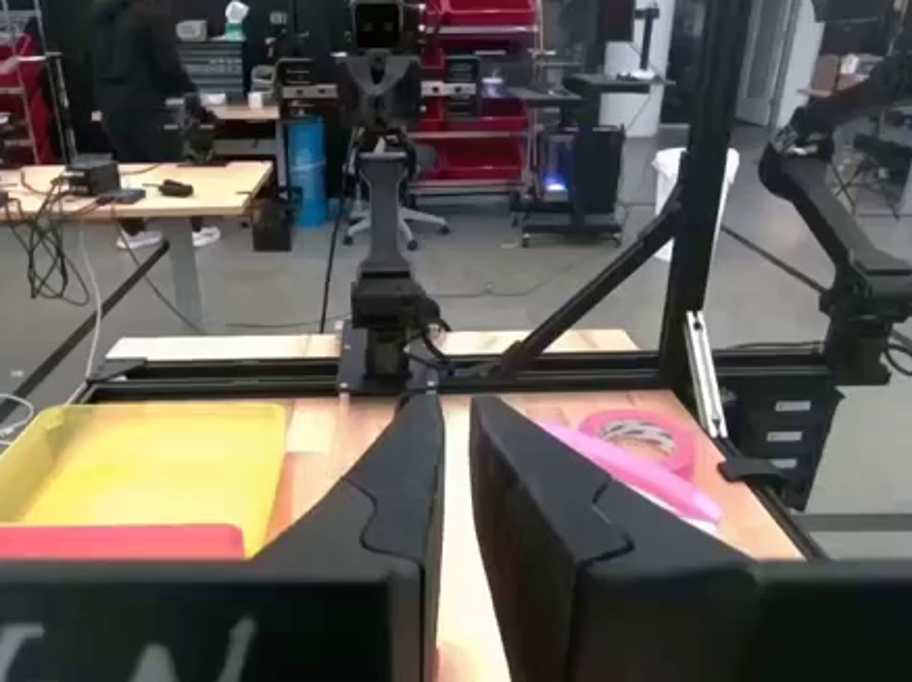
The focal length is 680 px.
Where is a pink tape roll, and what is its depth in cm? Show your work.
Location: (616, 424)
Opposite edges: (597, 411), (696, 456)
Size in the image = sqrt((696 - 597)^2 + (456 - 411)^2) = 109 px
Real size: about 11.8 cm
Distance from the camera = focal length * real size / size in the image = 680 * 11.8 / 109 = 73.6 cm
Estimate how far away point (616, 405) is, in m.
0.814
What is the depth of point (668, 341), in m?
0.831
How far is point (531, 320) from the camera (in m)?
3.028
